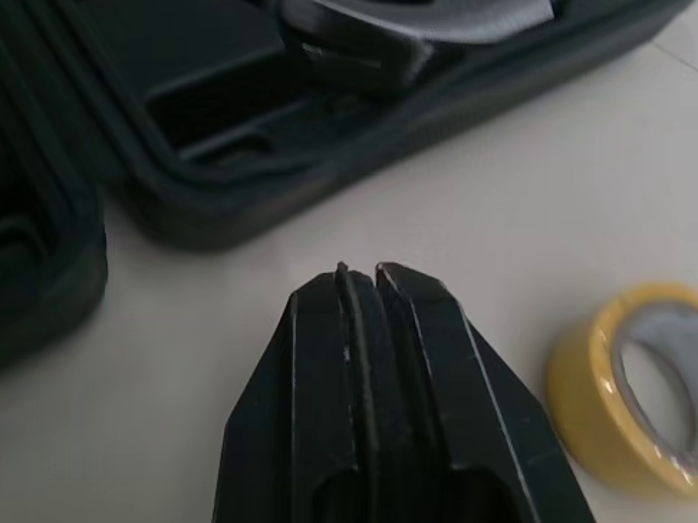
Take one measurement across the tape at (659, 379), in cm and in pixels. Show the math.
Physical size ≈ 4.8 cm
Edges: (659, 285), (659, 496)
Size in the image = 496 - 285 = 211 px
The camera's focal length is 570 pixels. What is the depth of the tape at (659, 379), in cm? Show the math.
Depth = focal length * physical size / size in the image = 570 * 4.8 / 211 = 13.0 cm
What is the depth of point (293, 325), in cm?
7.0
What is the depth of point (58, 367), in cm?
11.3
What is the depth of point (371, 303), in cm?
7.6
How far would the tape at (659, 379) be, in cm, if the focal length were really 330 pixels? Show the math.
Depth = focal length * physical size / size in the image = 330 * 4.8 / 211 = 7.5 cm
